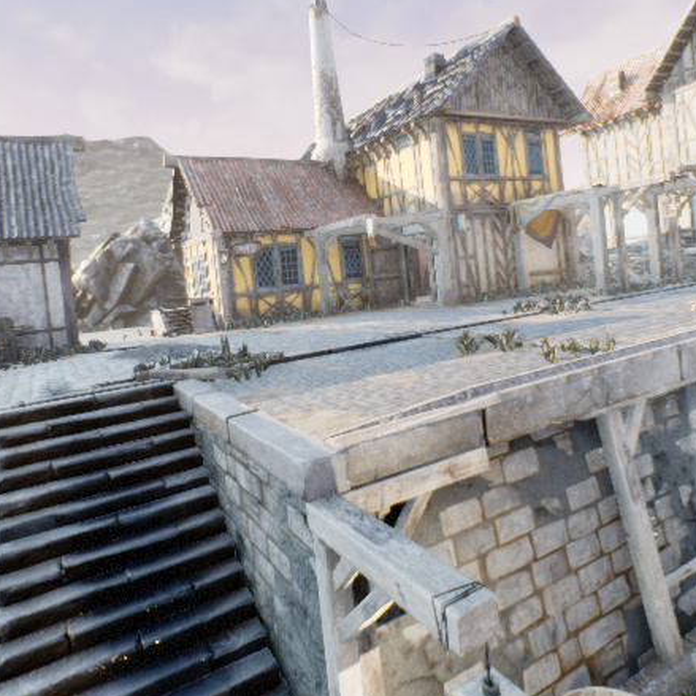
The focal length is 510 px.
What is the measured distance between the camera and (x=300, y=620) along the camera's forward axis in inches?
172

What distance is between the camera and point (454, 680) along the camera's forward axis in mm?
4567

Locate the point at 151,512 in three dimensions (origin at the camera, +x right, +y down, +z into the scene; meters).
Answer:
(-2.20, 1.79, 5.73)

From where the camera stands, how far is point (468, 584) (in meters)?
2.73

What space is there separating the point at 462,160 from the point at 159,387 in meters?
12.6

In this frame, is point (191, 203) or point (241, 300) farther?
point (191, 203)

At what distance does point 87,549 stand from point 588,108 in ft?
89.1

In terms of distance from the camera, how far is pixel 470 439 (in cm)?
464

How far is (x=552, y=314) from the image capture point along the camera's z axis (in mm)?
11152

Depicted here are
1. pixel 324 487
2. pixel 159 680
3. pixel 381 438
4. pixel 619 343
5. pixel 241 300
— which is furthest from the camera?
pixel 241 300

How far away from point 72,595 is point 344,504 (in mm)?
3122

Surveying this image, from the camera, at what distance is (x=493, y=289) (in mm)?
17023

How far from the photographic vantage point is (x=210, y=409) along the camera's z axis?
5.67 meters

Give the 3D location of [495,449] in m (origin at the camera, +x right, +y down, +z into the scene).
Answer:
(1.38, 0.92, 5.08)

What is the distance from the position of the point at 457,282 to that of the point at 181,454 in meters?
11.7

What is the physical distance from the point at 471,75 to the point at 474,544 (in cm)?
1520

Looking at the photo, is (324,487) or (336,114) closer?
(324,487)

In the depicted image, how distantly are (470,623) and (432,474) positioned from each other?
1.76 m

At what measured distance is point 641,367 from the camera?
5956mm

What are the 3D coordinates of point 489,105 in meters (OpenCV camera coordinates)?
(4.57, -7.94, 16.04)

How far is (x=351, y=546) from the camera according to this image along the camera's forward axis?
3299 mm

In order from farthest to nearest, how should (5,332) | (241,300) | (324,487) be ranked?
(241,300) → (5,332) → (324,487)

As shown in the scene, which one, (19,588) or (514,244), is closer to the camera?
(19,588)
